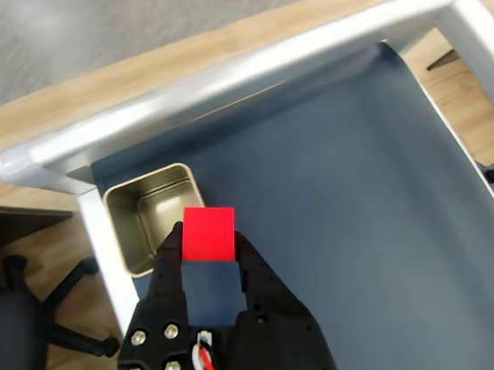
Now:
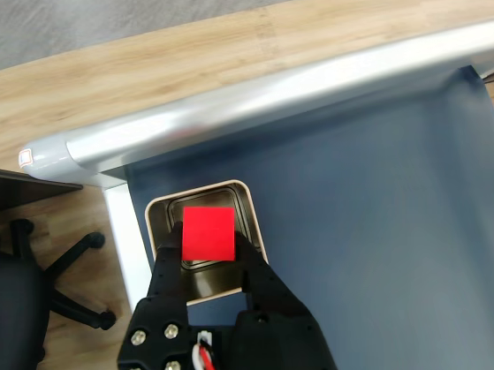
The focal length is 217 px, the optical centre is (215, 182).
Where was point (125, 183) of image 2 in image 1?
[95, 188]
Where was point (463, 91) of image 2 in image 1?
[385, 70]
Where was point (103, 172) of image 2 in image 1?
[70, 175]
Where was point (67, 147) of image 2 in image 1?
[32, 152]
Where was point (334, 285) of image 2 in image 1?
[297, 256]
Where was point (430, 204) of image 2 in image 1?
[373, 172]
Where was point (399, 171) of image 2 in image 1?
[341, 147]
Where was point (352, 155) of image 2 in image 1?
[297, 139]
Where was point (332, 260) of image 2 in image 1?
[292, 233]
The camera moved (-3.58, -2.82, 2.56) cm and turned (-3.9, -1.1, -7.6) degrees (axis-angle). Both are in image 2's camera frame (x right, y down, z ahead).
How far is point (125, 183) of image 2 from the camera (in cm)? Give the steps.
Same point in image 1: (95, 188)
Lens distortion: small
Corrected for the turn = (95, 188) rotated by (3.9, 1.1, 7.6) degrees = (101, 158)
Shift in y = 158 − 183 = -25 px
Pixels from centre = 158 − 182 = -24 px
Depth = (focal length × move down − pixels from centre × move ahead) / shift = (217 × (-2.82) − (-24) × 2.56) / (-25) = (-611.94 − (-61.44)) / (-25) = -550.5 / (-25) = 22.0 cm
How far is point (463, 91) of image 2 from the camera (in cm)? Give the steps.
Same point in image 1: (385, 70)
Lens distortion: too large to triangulate
Estimated depth ≈ 25.1 cm
